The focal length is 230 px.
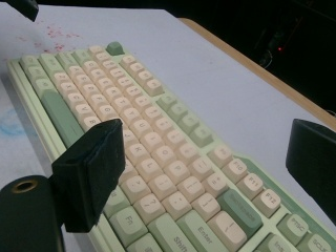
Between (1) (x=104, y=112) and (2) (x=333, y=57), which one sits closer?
(1) (x=104, y=112)

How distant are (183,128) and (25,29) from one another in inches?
11.94

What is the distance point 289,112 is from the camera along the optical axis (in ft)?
1.21

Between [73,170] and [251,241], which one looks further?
[251,241]

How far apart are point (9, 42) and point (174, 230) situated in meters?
0.34

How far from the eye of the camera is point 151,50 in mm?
417

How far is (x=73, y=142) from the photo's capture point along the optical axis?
0.19 meters

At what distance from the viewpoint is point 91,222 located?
0.234ft

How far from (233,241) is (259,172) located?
7.5 cm

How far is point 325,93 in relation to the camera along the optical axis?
1.48 meters

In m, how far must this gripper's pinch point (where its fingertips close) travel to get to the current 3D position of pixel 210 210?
0.08

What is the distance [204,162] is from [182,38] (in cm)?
36.5

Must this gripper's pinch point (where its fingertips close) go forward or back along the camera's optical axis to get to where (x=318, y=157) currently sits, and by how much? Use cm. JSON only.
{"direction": "back", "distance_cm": 3.5}

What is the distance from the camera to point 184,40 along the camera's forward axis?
48.7cm

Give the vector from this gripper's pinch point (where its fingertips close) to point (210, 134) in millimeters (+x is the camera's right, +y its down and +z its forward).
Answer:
(24, 1, 111)

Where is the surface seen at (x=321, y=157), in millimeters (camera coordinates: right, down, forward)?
(54, 11, 75)

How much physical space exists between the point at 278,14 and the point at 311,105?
153.0cm

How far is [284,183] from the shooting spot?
0.25 metres

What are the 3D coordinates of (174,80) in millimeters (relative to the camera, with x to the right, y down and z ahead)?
(12, -72, 358)

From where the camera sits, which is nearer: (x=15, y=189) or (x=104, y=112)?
(x=15, y=189)

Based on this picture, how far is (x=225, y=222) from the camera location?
0.17 metres

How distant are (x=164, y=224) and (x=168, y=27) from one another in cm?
45.9

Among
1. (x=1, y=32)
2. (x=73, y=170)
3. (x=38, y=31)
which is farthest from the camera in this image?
(x=38, y=31)

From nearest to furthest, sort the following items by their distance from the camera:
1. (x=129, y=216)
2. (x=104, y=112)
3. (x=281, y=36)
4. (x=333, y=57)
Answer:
1. (x=129, y=216)
2. (x=104, y=112)
3. (x=333, y=57)
4. (x=281, y=36)

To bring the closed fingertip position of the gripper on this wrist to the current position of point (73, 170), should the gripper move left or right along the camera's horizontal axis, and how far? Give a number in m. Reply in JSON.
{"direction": "left", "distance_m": 0.045}

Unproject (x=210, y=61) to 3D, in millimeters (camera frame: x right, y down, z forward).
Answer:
(84, -126, 440)

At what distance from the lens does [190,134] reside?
0.746 feet
